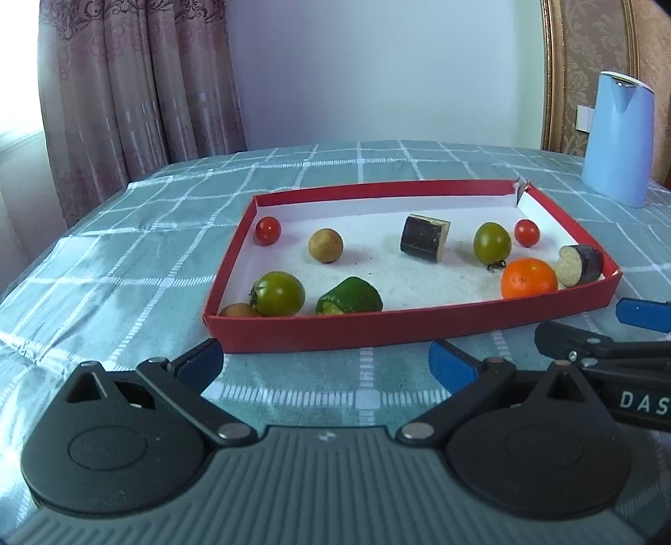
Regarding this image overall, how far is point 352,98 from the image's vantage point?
1.105m

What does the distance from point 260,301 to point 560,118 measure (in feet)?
3.727

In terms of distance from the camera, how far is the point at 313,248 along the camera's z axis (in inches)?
10.35

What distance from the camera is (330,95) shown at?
1124 mm

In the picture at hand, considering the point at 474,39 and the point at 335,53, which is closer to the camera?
the point at 474,39

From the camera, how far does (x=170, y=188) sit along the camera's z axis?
511 mm

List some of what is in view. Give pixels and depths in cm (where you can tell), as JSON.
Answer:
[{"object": "tan round fruit", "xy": [326, 245], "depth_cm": 25.9}, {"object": "checked green tablecloth", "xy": [126, 268], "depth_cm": 29.9}, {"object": "green cucumber chunk", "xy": [349, 296], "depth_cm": 19.0}, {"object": "red tray", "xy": [403, 331], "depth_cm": 18.2}, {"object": "light blue kettle", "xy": [619, 138]}]

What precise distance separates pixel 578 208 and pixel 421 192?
259mm

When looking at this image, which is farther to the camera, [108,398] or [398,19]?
[398,19]

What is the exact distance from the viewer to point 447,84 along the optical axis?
952 millimetres

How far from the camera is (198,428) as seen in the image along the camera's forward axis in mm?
61

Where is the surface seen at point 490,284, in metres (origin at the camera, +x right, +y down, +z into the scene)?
(0.135, 0.015, 0.234)

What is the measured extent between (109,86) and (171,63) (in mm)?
254

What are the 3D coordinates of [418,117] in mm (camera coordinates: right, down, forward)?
(348, -567, 1065)

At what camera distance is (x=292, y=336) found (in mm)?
182

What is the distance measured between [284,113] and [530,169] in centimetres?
105.2

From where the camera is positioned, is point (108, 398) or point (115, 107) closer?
point (108, 398)

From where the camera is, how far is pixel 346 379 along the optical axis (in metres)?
0.177
